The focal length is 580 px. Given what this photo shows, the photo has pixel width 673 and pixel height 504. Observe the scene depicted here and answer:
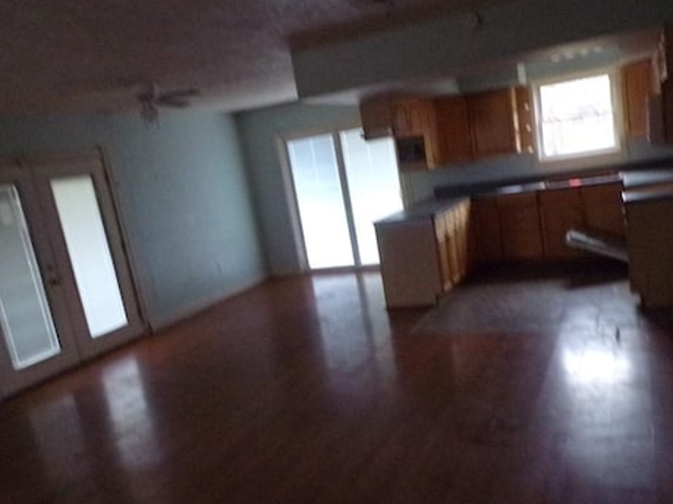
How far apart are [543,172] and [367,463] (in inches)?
195

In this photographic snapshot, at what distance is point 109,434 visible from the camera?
12.8 feet

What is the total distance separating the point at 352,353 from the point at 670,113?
3.03m

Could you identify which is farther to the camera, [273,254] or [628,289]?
[273,254]

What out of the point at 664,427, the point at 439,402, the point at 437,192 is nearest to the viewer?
the point at 664,427

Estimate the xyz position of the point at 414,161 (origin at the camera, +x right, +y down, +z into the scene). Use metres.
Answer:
(0.90, -1.03, 6.68)

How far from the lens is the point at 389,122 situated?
19.9 ft

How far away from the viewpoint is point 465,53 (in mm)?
4064

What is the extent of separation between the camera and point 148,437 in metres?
3.74

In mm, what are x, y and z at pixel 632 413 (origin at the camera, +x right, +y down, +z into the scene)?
(1549, 847, 2912)

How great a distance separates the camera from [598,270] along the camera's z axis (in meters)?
5.83

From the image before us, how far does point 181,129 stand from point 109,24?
4516 mm

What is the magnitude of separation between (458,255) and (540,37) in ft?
9.03

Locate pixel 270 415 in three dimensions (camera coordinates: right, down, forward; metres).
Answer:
(-0.43, 1.07, 3.75)

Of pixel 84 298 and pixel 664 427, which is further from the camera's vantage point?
pixel 84 298

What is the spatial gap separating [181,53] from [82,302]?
308 cm

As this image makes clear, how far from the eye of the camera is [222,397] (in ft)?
13.9

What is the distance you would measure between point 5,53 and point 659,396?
13.3 ft

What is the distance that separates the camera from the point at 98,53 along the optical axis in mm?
3659

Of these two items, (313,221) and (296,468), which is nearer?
(296,468)

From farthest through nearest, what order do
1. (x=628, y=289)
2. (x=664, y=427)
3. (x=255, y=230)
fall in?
(x=255, y=230)
(x=628, y=289)
(x=664, y=427)

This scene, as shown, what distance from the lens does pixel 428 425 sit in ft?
10.5

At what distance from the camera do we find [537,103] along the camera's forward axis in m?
6.78
